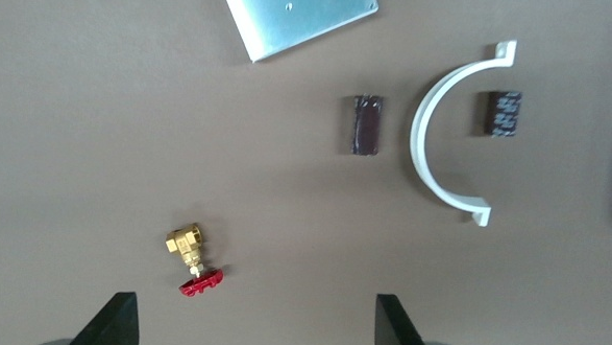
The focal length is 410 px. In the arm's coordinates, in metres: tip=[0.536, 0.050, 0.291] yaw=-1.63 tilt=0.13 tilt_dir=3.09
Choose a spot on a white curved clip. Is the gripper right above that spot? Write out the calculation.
White curved clip: at (418, 140)
Where the gripper would land: (272, 161)
Error right in the picture ≈ 0.156 m
Error up in the picture ≈ 0.024 m
Picture right, in the arm's axes = (cos(yaw), sin(yaw)) = (cos(-1.63), sin(-1.63)) = (-0.059, -0.998)
Picture up, in the arm's axes = (-sin(yaw), cos(yaw)) = (0.998, -0.059)
Move = error right * picture right + error up * picture up = 0.156 * (-0.059, -0.998) + 0.024 * (0.998, -0.059) = (0.015, -0.157) m
Goal = tip + move = (0.536, 0.050) + (0.015, -0.157) = (0.551, -0.107) m
Length of the move = sqrt(0.015^2 + (-0.157)^2) = 0.158 m
Lined up (within 0.02 m)? 0.158 >= 0.02, so no
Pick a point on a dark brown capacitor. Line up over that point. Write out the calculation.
Dark brown capacitor: at (366, 125)
Where the gripper would land: (272, 161)
Error right in the picture ≈ 0.101 m
Error up in the picture ≈ 0.041 m
Picture right, in the arm's axes = (cos(yaw), sin(yaw)) = (cos(-1.63), sin(-1.63)) = (-0.059, -0.998)
Picture up, in the arm's axes = (-sin(yaw), cos(yaw)) = (0.998, -0.059)
Move = error right * picture right + error up * picture up = 0.101 * (-0.059, -0.998) + 0.041 * (0.998, -0.059) = (0.035, -0.103) m
Goal = tip + move = (0.536, 0.050) + (0.035, -0.103) = (0.571, -0.053) m
Length of the move = sqrt(0.035^2 + (-0.103)^2) = 0.109 m
Lined up to begin with (within 0.02 m)? 0.109 >= 0.02, so no
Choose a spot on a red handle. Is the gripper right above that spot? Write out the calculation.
Red handle: at (195, 287)
Where the gripper would land: (272, 161)
Error right in the picture ≈ -0.087 m
Error up in the picture ≈ -0.132 m
Picture right, in the arm's axes = (cos(yaw), sin(yaw)) = (cos(-1.63), sin(-1.63)) = (-0.059, -0.998)
Picture up, in the arm's axes = (-sin(yaw), cos(yaw)) = (0.998, -0.059)
Move = error right * picture right + error up * picture up = -0.087 * (-0.059, -0.998) + (-0.132) * (0.998, -0.059) = (-0.127, 0.095) m
Goal = tip + move = (0.536, 0.050) + (-0.127, 0.095) = (0.409, 0.145) m
Length of the move = sqrt((-0.127)^2 + 0.095^2) = 0.159 m
Lined up (within 0.02 m)? 0.159 >= 0.02, so no
